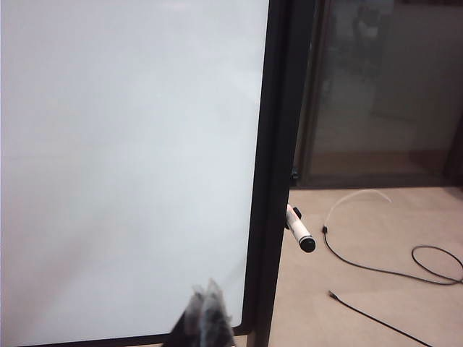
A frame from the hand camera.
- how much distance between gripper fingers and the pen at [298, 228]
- My estimate: 25 centimeters.
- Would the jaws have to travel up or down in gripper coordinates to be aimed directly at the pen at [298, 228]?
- It's down.
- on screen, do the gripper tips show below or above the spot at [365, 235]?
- In the photo, the gripper tips are below the spot at [365, 235].
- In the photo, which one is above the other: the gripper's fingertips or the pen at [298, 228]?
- In the photo, the pen at [298, 228] is above the gripper's fingertips.
